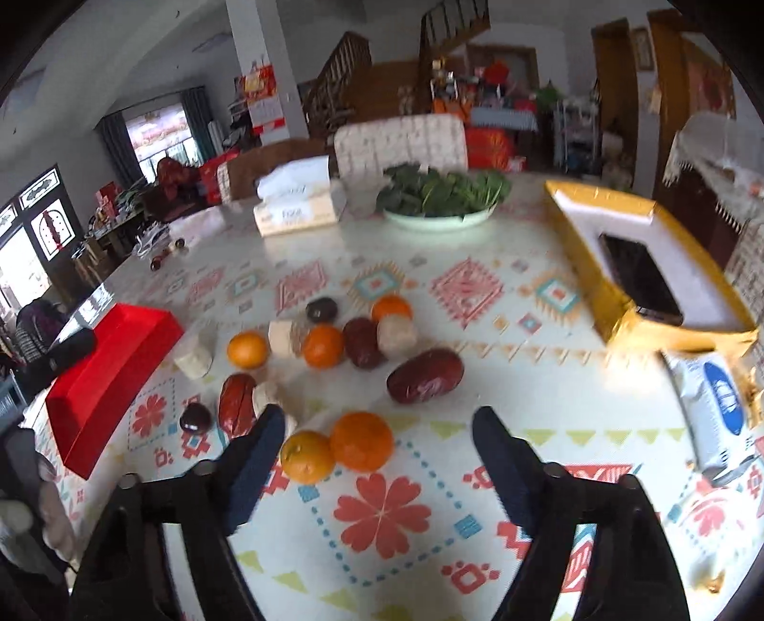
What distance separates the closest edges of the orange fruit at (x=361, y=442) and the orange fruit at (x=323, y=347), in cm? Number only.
5.7
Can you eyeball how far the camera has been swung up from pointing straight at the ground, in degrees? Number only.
50
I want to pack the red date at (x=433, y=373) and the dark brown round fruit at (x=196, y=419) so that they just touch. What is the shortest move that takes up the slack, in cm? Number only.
14.3
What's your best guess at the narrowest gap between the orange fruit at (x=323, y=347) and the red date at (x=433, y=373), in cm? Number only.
4.5
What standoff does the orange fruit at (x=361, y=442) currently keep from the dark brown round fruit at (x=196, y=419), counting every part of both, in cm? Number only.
11.3
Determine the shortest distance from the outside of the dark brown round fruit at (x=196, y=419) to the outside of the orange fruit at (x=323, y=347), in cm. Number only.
9.2
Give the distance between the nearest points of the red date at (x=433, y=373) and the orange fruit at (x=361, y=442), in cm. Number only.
2.1
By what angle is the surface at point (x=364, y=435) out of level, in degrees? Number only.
15
